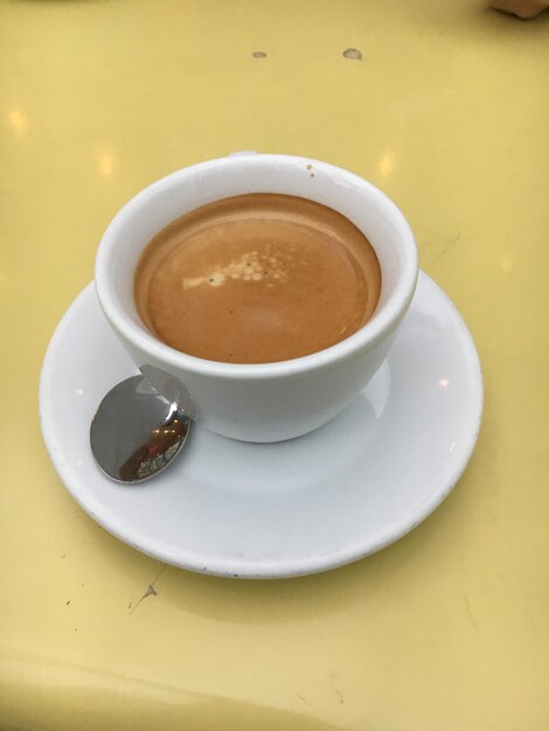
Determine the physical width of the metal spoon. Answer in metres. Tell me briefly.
Around 0.027 meters across.
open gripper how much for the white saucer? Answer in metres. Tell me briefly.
I'd estimate 0.119 meters.
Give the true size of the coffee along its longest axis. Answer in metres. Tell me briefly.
I'd put the coffee at 0.077 meters.
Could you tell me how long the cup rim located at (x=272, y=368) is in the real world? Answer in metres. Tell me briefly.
Roughly 0.085 meters.
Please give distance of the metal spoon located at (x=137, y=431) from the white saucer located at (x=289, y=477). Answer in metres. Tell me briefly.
0.048 meters or so.
